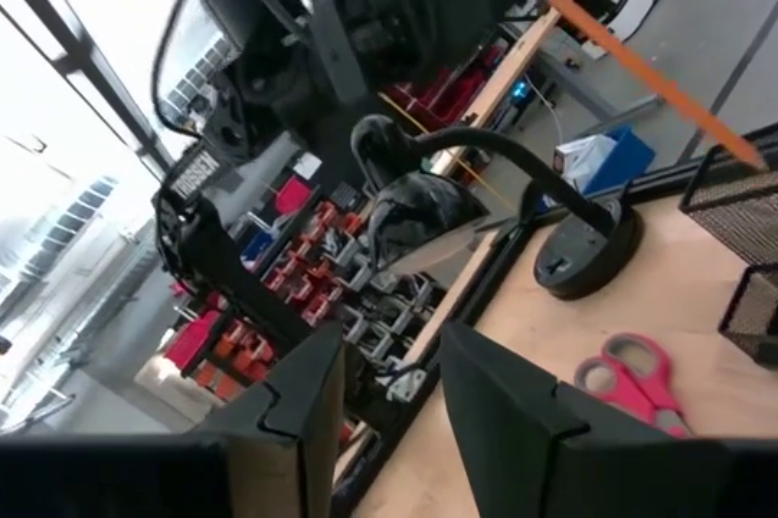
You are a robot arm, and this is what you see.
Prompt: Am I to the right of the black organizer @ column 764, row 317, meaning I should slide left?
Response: Nope.

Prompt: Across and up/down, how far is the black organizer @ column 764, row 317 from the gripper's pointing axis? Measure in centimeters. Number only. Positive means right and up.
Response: 25.2, -7.9

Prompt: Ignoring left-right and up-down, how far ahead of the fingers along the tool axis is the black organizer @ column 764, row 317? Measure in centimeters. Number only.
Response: 16.4

